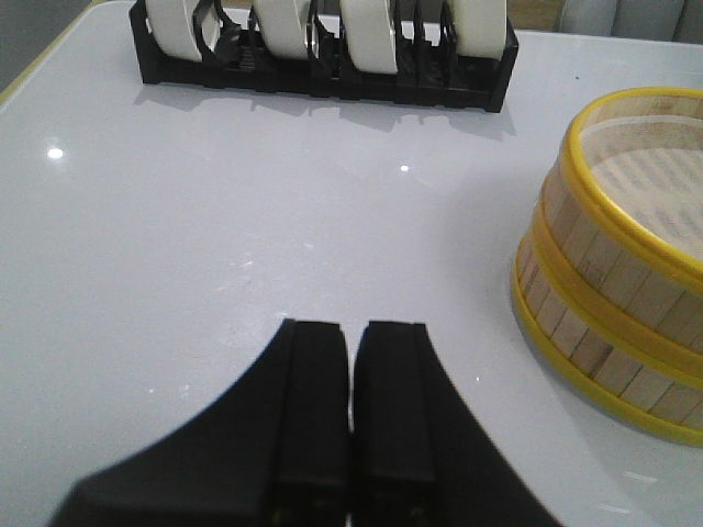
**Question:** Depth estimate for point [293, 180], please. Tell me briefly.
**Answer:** Depth: 497 mm.

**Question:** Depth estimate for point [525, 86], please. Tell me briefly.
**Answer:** Depth: 657 mm.

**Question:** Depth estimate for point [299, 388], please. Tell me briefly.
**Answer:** Depth: 90 mm.

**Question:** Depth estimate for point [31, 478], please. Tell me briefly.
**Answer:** Depth: 296 mm.

